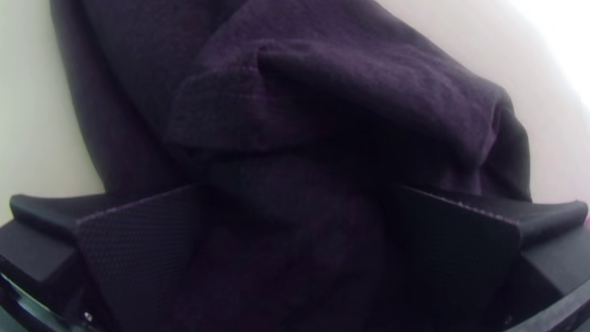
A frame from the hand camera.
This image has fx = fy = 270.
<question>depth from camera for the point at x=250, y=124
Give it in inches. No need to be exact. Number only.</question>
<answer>4</answer>
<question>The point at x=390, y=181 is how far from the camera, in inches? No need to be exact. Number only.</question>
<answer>4</answer>
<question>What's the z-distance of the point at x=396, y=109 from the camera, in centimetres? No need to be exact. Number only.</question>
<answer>9</answer>
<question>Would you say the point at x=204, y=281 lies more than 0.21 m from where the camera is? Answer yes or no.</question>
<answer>no</answer>
